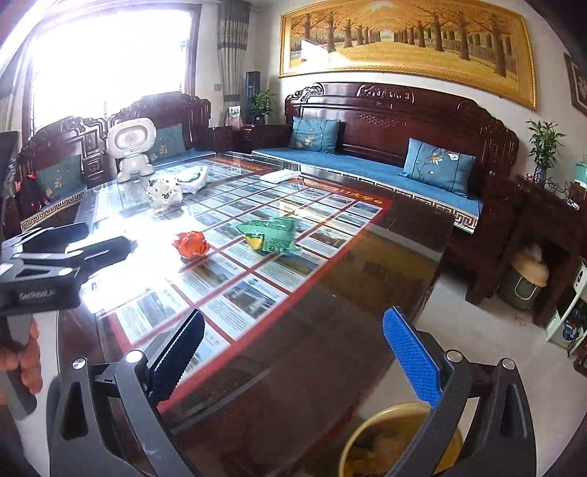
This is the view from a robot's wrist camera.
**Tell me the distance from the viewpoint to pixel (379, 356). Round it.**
22 centimetres

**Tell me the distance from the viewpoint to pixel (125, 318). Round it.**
23 centimetres

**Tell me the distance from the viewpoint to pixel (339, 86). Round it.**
158 centimetres

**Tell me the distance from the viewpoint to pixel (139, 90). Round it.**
149 centimetres

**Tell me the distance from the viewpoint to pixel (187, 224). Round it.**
46 centimetres

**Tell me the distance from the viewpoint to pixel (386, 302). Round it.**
29 centimetres

